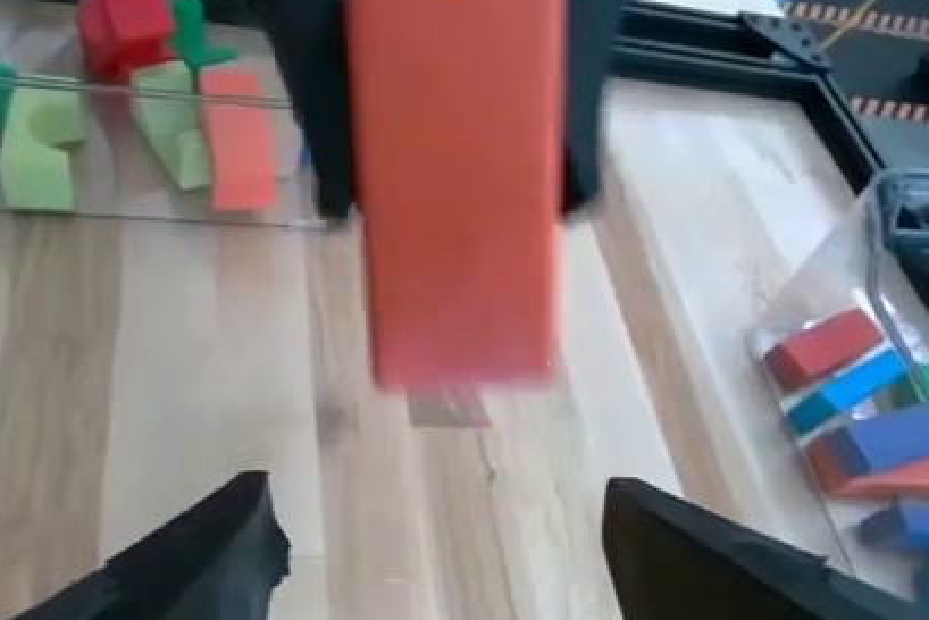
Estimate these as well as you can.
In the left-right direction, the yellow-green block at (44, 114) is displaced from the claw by 0.17m left.
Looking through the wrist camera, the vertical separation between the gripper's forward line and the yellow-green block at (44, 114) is 0.05m up.
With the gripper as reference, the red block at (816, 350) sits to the right.
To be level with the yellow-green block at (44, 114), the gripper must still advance 0.28m.
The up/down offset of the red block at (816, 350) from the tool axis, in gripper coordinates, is 0.07m down.
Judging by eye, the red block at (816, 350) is 0.40m from the camera.
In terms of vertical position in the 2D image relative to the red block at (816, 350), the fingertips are further down.
